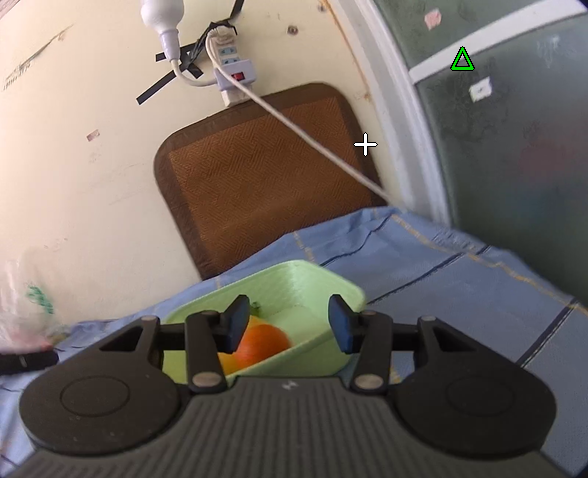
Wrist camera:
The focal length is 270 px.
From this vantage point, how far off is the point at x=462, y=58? about 23.8 cm
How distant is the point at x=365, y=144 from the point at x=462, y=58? about 26.9 cm
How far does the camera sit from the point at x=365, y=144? about 49.3 cm
